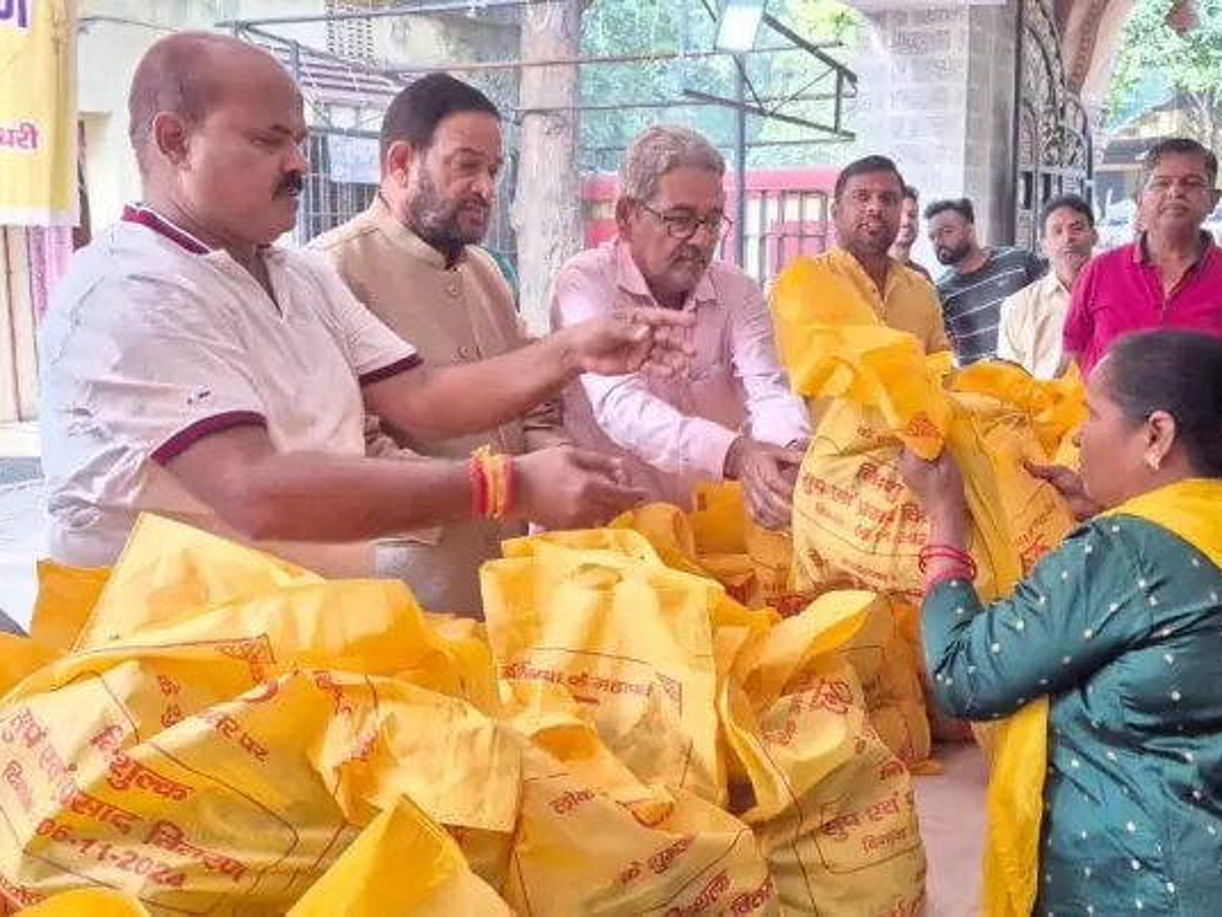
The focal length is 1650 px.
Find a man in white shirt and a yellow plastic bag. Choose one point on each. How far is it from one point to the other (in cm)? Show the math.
Man in white shirt: pixel (277, 356), depth ≈ 205.0 cm
Yellow plastic bag: pixel (862, 651), depth ≈ 218.2 cm
Difference in the image plane ≈ 83.1 cm
Depth difference = 218.2 − 205.0 = 13.2 cm
Total distance = √(difference in the image plane² + depth difference²) = √(83.1² + 13.2²) = 84.1 cm
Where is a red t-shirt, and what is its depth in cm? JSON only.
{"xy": [1186, 306], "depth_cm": 402.9}
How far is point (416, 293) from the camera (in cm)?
265.1
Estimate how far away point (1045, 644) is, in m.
1.910
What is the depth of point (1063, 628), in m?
1.900
